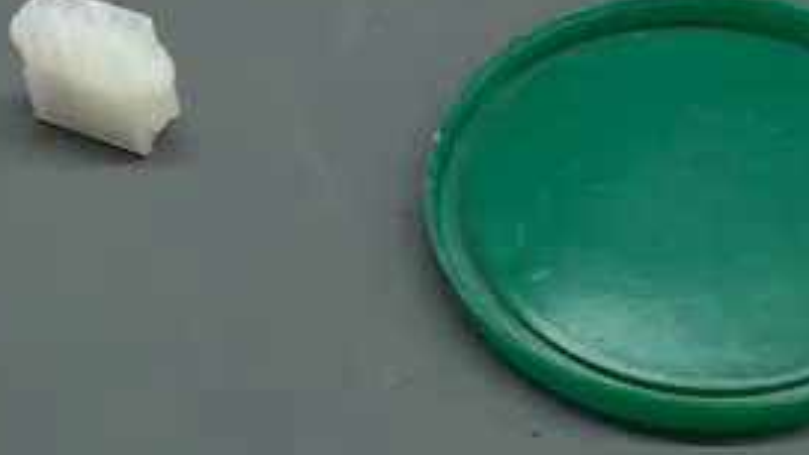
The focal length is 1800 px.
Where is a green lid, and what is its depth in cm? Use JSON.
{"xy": [706, 203], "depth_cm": 28.6}
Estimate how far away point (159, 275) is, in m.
0.297
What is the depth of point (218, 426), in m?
0.277
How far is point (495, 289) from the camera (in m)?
0.280
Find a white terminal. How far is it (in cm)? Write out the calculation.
Position in the image: (99, 69)
Edges: (14, 41), (177, 96)
Span in pixels = √((177 − 14)² + (96 − 41)²) = 172 px
Actual span ≈ 3.0 cm
Distance = focal length × actual span / span in pixels = 1800 × 3.0 / 172 = 31.4 cm
